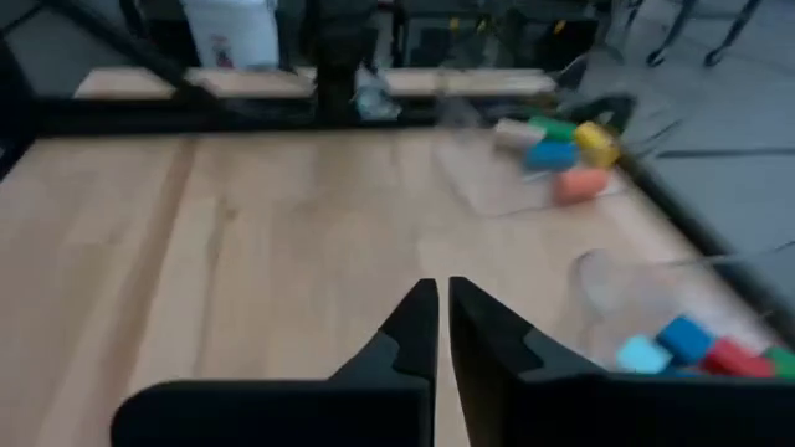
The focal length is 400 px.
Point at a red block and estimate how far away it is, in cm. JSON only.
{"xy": [729, 360], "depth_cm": 31.3}
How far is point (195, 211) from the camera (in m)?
0.410
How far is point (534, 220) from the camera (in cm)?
44.7
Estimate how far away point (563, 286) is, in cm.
38.4
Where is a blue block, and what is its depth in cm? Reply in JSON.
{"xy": [688, 342], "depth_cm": 32.1}
